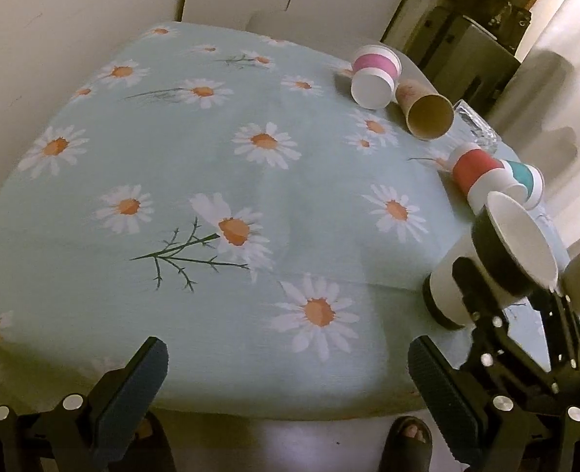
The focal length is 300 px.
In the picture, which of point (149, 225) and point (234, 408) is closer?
point (234, 408)

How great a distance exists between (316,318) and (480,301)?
0.333 feet

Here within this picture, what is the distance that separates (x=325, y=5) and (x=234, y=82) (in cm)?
129.3

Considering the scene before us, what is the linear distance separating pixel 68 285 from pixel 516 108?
1356 mm

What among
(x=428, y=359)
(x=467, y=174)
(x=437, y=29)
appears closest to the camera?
(x=428, y=359)

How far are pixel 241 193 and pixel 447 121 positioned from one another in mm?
311

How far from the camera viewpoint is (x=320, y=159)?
269 mm

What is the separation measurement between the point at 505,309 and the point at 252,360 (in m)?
0.256

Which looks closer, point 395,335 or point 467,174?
point 395,335

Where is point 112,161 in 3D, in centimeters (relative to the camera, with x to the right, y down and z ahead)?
(-13.6, -6.0, 19.8)

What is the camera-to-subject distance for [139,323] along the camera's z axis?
0.145 meters

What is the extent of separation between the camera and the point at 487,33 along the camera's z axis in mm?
768

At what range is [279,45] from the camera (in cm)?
41.6

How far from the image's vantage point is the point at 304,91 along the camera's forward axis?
34.1cm

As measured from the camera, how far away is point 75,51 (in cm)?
52.8

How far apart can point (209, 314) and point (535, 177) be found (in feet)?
1.483

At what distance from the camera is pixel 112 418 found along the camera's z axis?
0.061 metres

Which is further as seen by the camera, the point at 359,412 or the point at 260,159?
the point at 260,159

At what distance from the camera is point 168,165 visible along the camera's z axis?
212 millimetres

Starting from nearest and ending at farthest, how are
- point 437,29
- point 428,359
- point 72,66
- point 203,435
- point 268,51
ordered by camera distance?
point 428,359
point 268,51
point 203,435
point 72,66
point 437,29

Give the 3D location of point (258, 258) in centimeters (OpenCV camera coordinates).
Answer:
(-2.0, 1.4, 19.1)

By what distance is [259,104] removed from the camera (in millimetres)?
294

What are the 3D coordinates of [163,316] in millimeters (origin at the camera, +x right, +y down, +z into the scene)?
(-70, 43, 151)
